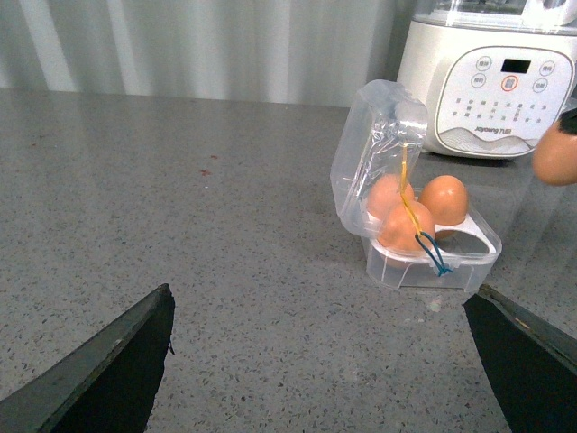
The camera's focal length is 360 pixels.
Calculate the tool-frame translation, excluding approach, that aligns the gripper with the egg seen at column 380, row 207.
57 mm to the right / 50 mm down.
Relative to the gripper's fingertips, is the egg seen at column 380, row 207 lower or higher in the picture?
Higher.
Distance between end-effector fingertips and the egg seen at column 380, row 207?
Around 167 mm.
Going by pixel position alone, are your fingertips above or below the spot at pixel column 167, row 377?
Above.
